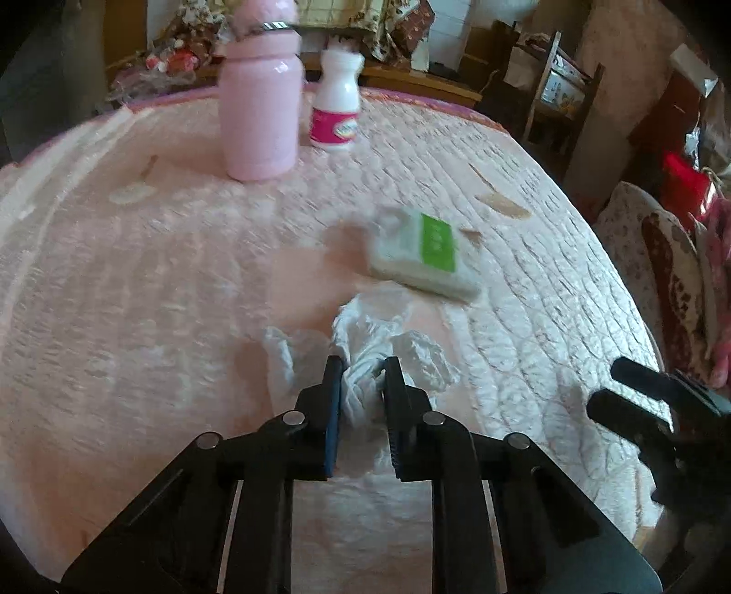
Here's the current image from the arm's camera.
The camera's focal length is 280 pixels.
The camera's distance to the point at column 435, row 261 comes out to 0.16 m.
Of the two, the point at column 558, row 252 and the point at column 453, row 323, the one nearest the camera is the point at column 453, row 323.
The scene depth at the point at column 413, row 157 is 0.29 m.
